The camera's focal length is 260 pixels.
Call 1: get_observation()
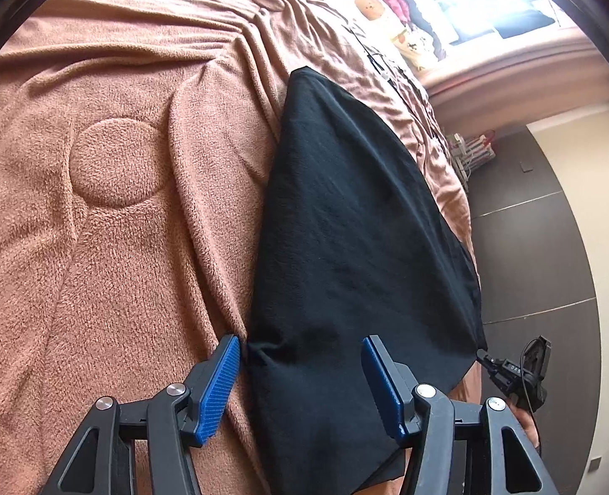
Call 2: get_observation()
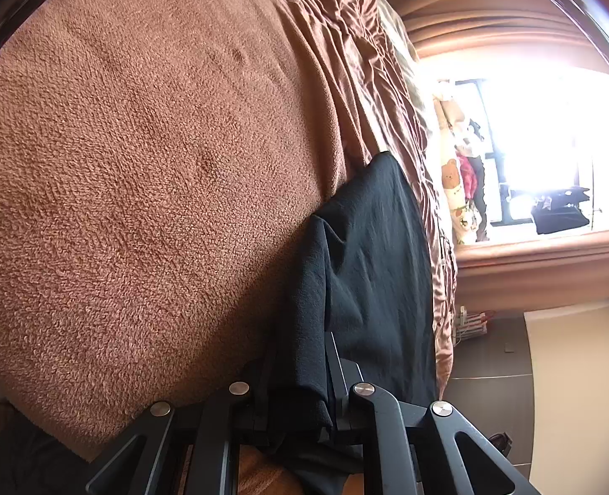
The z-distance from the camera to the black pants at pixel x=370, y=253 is 197 millimeters.
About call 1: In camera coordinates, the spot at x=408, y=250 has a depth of 205 millimeters.
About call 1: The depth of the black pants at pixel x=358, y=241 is 173 millimeters.
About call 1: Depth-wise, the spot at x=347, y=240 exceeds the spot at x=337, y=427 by 52 millimeters.
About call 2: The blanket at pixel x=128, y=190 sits 68 millimeters from the camera.
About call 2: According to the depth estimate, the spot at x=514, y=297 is 1422 millimeters from the camera.
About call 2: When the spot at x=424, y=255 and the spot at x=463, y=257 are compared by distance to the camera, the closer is the spot at x=424, y=255.
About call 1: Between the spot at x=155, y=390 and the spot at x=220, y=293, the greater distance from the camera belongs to the spot at x=220, y=293.
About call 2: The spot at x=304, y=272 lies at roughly 122 millimeters from the camera.
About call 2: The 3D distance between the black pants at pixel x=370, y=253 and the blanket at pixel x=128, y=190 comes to 170 millimeters.
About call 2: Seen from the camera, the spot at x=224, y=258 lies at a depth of 101 millimeters.
